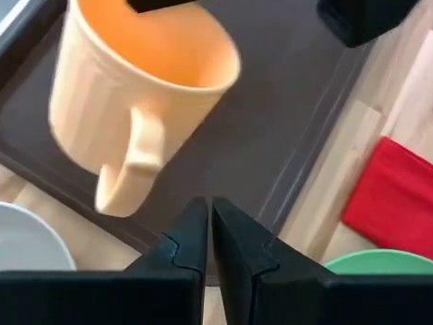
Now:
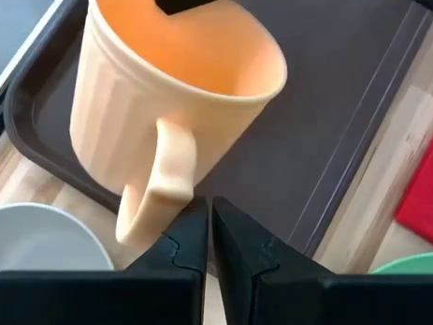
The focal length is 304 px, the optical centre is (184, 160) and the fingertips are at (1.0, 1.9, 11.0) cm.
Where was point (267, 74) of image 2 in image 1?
[224, 69]
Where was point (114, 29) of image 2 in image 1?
[92, 27]
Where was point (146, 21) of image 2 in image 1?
[120, 19]
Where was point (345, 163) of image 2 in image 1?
[299, 168]
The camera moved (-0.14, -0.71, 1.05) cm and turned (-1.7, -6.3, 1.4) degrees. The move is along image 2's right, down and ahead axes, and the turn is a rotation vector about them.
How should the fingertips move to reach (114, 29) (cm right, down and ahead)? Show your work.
Match in image 1: (92, 27)
Lens distortion: small
Without the rotation = (92, 27) rotated by (1.7, 6.3, -1.4) degrees = (123, 22)
Shift in x = 123 − 114 = 9 px, too small to triangulate
Depth ≈ 13.9 cm
Right of the camera = (x − centre x) × depth / focal length = (114 − 184) × 13.9 / 304 = -3.2 cm
Down from the camera = (y − centre y) × depth / focal length = (29 − 160) × 13.9 / 304 = -6.0 cm
Offset = (right, down, depth) − fingertips = (-3.2, -6.0, 13.9) − (1.0, 1.9, 11.0) = (-4.2, -7.9, 2.9) cm
Would the fingertips close on that exact spot? no
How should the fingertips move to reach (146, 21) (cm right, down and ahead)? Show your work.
Match in image 1: (120, 19)
Lens distortion: small
Without the rotation = (120, 19) rotated by (1.7, 6.3, -1.4) degrees = (150, 12)
Shift in y = 12 − 21 = -9 px, too small to triangulate
Depth ≈ 15.0 cm
Right of the camera = (x − centre x) × depth / focal length = (146 − 184) × 15.0 / 304 = -1.9 cm
Down from the camera = (y − centre y) × depth / focal length = (21 − 160) × 15.0 / 304 = -6.9 cm
Offset = (right, down, depth) − fingertips = (-1.9, -6.9, 15.0) − (1.0, 1.9, 11.0) = (-2.9, -8.8, 4.0) cm
Would the fingertips close on that exact spot? no
